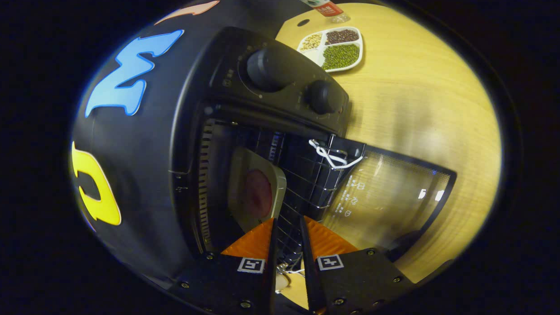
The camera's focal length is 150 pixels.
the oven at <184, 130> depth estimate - 71 mm
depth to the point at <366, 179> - 165 mm
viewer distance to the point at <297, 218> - 167 mm
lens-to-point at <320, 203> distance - 148 mm
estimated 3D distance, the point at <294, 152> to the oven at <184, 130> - 125 mm
